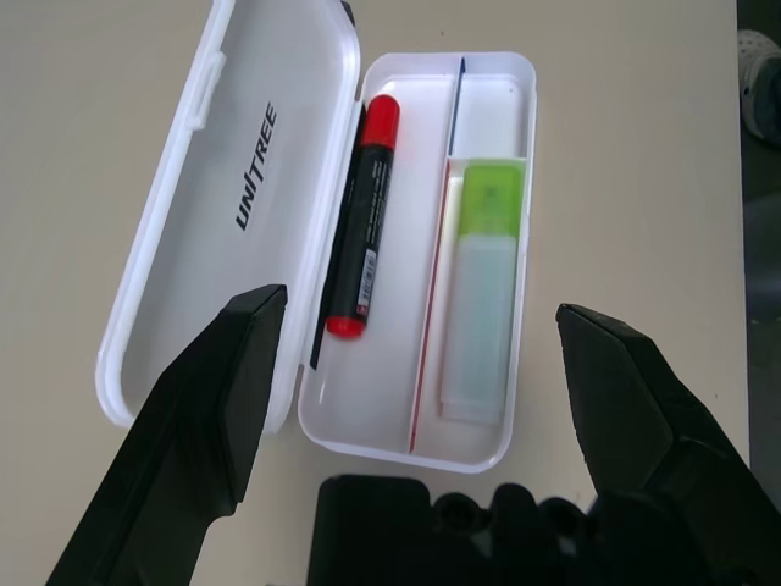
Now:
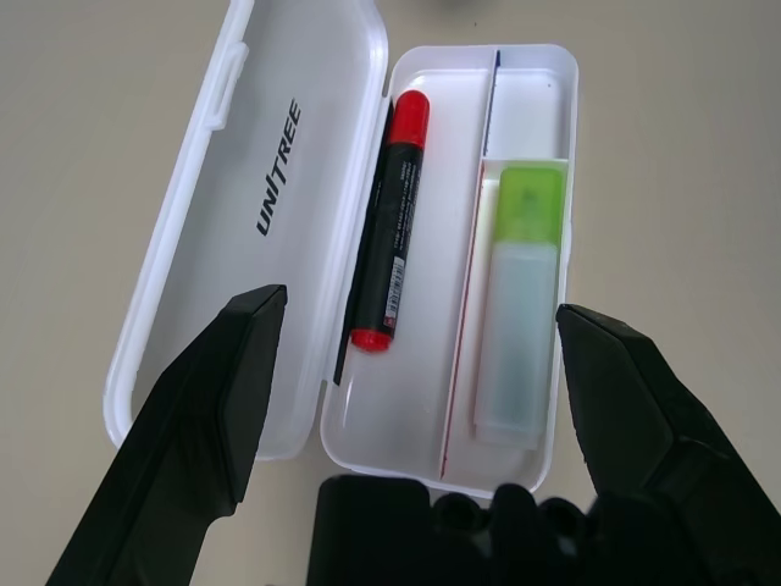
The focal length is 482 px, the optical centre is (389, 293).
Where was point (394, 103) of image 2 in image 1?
[366, 106]
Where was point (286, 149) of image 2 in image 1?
[263, 149]
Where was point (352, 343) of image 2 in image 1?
[327, 330]
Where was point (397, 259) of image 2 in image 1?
[369, 251]
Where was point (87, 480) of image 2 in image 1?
[76, 466]
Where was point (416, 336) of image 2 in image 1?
[387, 322]
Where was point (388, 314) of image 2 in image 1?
[361, 302]
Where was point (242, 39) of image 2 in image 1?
[220, 48]
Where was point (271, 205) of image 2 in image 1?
[249, 201]
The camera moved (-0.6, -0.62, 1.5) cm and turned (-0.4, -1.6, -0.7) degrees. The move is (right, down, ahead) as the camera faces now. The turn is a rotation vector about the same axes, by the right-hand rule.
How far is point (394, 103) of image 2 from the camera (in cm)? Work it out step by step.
Same point in image 1: (366, 106)
Lens distortion: small
Corrected for the turn = (366, 106) rotated by (0.4, 1.6, 0.7) degrees = (382, 102)
Disparity in x = 382 - 394 = -12 px
Pixels from centre = 382 - 389 = -7 px
Depth = (focal length * move right - pixels from centre * move ahead) / disparity = (482 * (-0.6) - (-7) * 1.5) / (-12) = (-289.2 - (-10.5)) / (-12) = -278.7 / (-12) = 23.2 cm
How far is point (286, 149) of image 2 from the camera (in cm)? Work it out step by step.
Same point in image 1: (263, 149)
Lens distortion: small
Corrected for the turn = (263, 149) rotated by (0.4, 1.6, 0.7) degrees = (279, 145)
Disparity in x = 279 - 286 = -7 px, too small to triangulate
Depth ~ 17.6 cm
